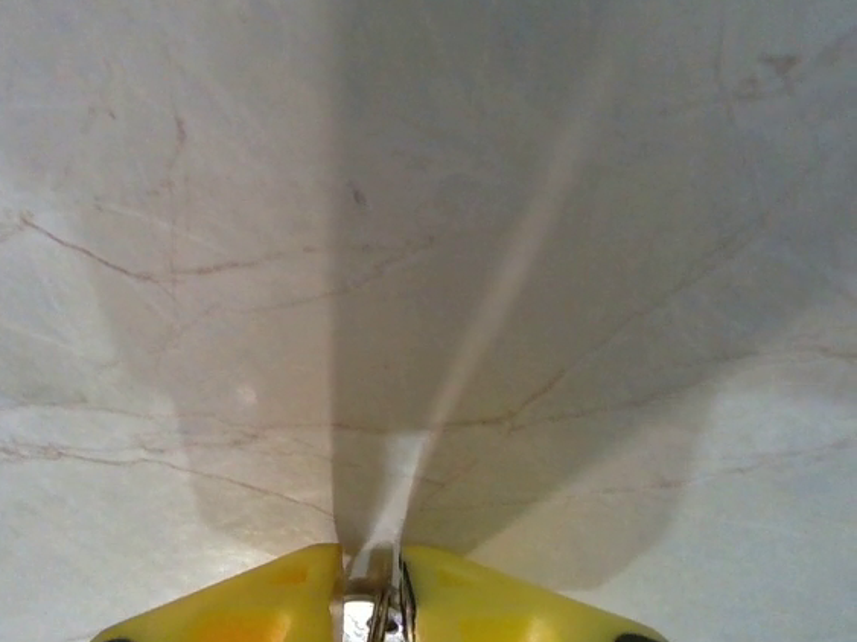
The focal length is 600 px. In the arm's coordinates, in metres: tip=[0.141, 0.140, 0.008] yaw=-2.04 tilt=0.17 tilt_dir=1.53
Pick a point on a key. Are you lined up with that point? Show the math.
Key: pixel (373, 630)
Going straight down, the gripper lands at: (373, 572)
Gap right in the image ≈ 0.001 m
Gap up in the image ≈ -0.011 m
Image right, in the arm's axes = (cos(yaw), sin(yaw)) = (cos(-2.04), sin(-2.04)) = (-0.452, -0.892)
Image up, in the arm's axes = (-sin(yaw), cos(yaw)) = (0.892, -0.452)
Move = gap right × image right + gap up × image up = 0.001 × (-0.452, -0.892) + (-0.011) × (0.892, -0.452) = (-0.010, 0.004) m
New position = tip + move = (0.141, 0.140) + (-0.010, 0.004) = (0.131, 0.144) m
Length of the move = √((-0.010)² + 0.004²) = 0.011 m
Lined up (within 0.02 m)? 0.011 < 0.02, so yes
